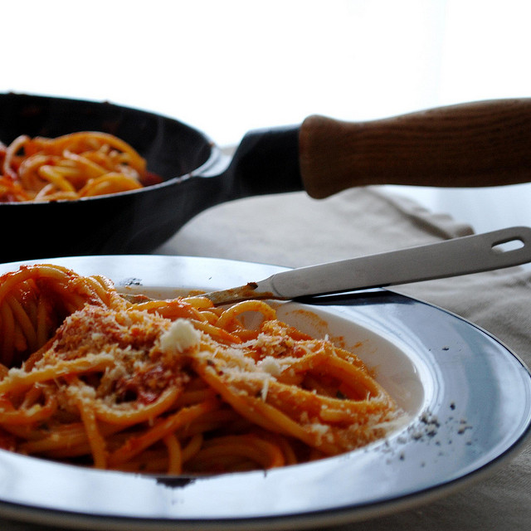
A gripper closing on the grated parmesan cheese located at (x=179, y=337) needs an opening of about 13 mm.
